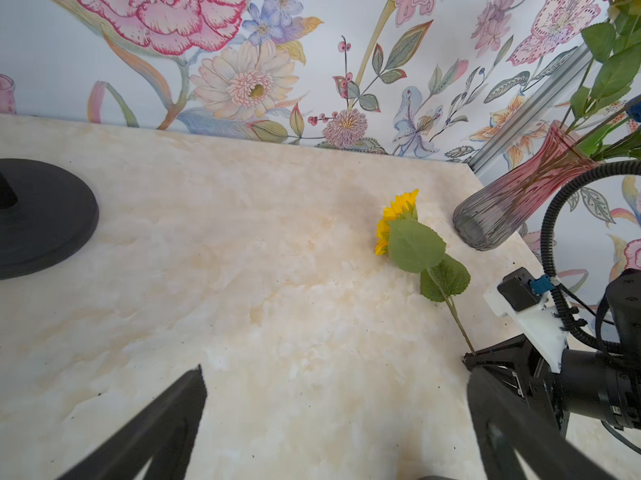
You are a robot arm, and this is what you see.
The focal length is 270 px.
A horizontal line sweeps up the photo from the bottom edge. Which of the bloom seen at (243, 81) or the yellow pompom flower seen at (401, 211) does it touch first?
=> the yellow pompom flower
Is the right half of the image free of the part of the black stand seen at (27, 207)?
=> yes
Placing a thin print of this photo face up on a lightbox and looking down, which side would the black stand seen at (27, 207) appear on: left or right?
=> left
